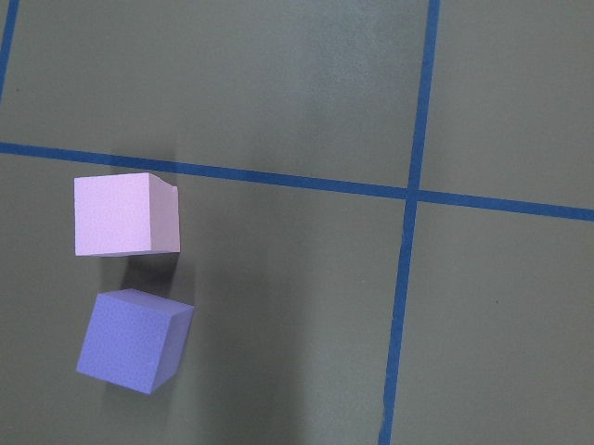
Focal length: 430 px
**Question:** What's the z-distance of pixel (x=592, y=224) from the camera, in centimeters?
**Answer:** 36.7 centimeters

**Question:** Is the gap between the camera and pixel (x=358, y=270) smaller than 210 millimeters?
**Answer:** no

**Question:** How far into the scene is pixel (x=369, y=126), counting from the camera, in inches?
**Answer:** 15.2 inches

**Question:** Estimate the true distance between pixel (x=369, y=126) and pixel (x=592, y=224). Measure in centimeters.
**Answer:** 20.9 centimeters

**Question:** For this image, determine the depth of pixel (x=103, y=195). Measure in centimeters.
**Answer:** 33.3 centimeters

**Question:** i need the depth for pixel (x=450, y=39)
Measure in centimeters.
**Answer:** 38.6 centimeters

